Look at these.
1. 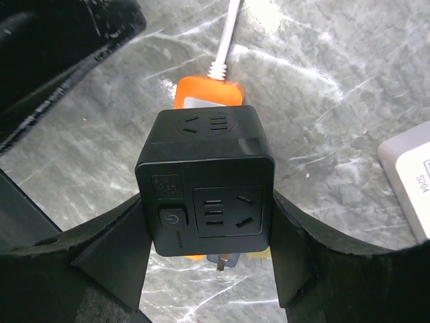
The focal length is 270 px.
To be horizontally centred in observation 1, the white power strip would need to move left.
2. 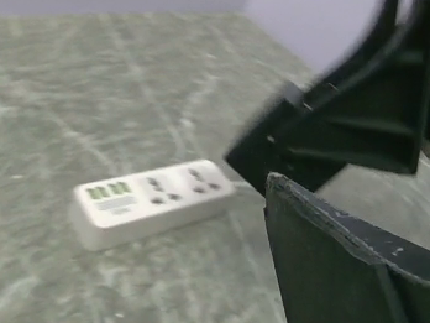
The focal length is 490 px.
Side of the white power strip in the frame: left.
